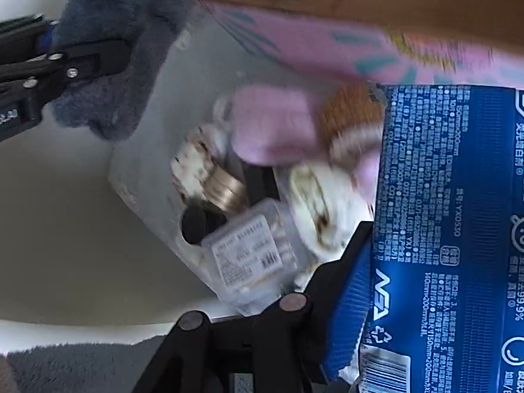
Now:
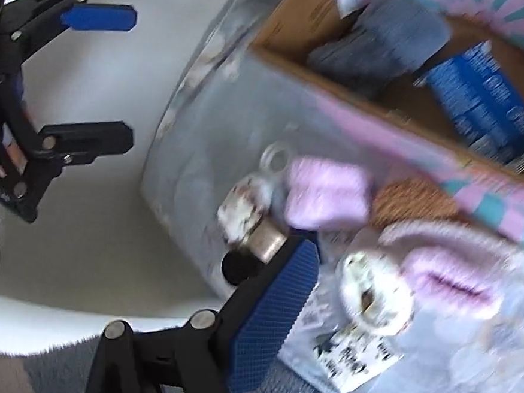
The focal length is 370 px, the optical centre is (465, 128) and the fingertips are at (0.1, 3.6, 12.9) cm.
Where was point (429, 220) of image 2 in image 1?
[375, 118]
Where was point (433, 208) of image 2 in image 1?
[380, 108]
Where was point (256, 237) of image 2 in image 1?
[211, 186]
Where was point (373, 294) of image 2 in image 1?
[327, 215]
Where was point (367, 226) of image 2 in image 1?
[319, 148]
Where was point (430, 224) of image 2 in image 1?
[377, 123]
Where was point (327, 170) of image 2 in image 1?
[270, 94]
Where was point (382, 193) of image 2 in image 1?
[328, 106]
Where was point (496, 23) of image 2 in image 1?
out of view
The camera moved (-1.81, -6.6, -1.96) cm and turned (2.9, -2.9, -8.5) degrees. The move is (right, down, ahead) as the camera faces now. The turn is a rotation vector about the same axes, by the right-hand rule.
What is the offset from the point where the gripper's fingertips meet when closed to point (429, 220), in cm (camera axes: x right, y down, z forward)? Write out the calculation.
In image 1: (375, 118)
Lens distortion: small
Without the rotation = (375, 118) rotated by (-2.9, 2.9, 8.5) degrees = (396, 125)
Shift in y = 125 - 220 = -95 px
Pixels from centre = 125 - 128 = -3 px
Depth = (focal length × move down - pixels from centre × move ahead) / shift = (370 × (-6.6) - (-3) × (-1.96)) / (-95) = (-2442 - 5.88) / (-95) = -2447.88 / (-95) = 25.8 cm
Right of the camera = (x - centre x) × depth / focal length = (429 - 465) × 25.8 / 370 = -2.5 cm
Down from the camera = (y - centre y) × depth / focal length = (220 - 128) × 25.8 / 370 = 6.4 cm
From the fingertips = (right, down, depth) - fingertips = (-2.5, 6.4, 25.8) - (0.1, 3.6, 12.9) = (-2.6, 2.8, 12.9) cm
If I closed now, would that point be between the fingertips? no
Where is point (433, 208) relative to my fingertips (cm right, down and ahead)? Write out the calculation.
In image 1: (380, 108)
Lens distortion: small
Without the rotation = (380, 108) rotated by (-2.9, 2.9, 8.5) degrees = (402, 116)
Shift in y = 116 - 208 = -92 px
Pixels from centre = 116 - 128 = -12 px
Depth = (focal length × move down - pixels from centre × move ahead) / shift = (370 × (-6.6) - (-12) × (-1.96)) / (-92) = (-2442 - 23.52) / (-92) = -2465.52 / (-92) = 26.8 cm
Right of the camera = (x - centre x) × depth / focal length = (433 - 465) × 26.8 / 370 = -2.3 cm
Down from the camera = (y - centre y) × depth / focal length = (208 - 128) × 26.8 / 370 = 5.8 cm
From the fingertips = (right, down, depth) - fingertips = (-2.3, 5.8, 26.8) - (0.1, 3.6, 12.9) = (-2.4, 2.2, 13.9) cm
If I closed now, would that point be between the fingertips? no
